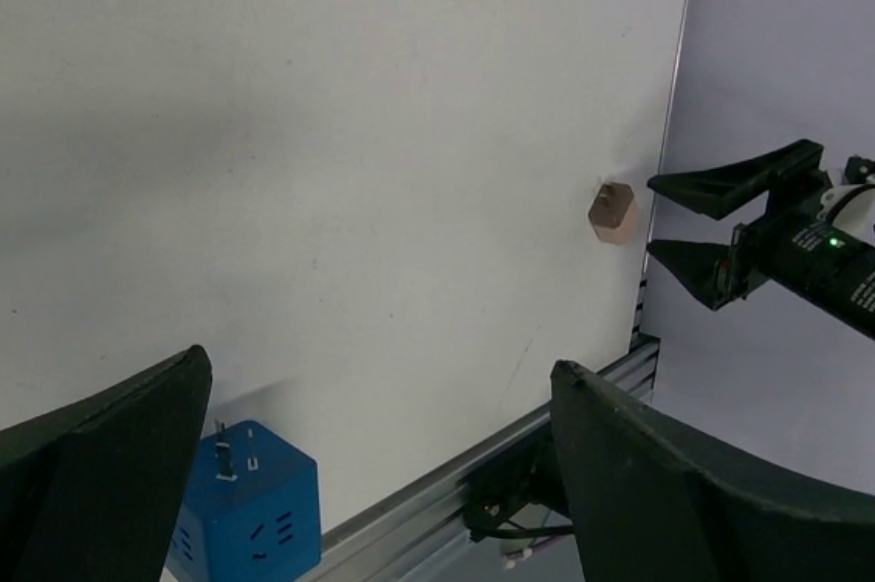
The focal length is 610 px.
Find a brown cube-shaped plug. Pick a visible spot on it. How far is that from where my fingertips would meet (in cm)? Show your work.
Where the fingertips would meet: at (379, 368), depth ≈ 14.9 cm
Brown cube-shaped plug: at (614, 214), depth ≈ 55.1 cm
Ahead = object depth - fingertip depth = 55.1 - 14.9 = 40.2 cm
Right of the fingertips ≈ 19.8 cm
Down from the fingertips ≈ -9.3 cm
Straight-line distance = √(ahead² + right² + down²) = √(40.2² + 19.8² + (-9.3)²) = 45.8 cm
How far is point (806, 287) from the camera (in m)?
0.44
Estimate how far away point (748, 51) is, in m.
0.64
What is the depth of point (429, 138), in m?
0.37
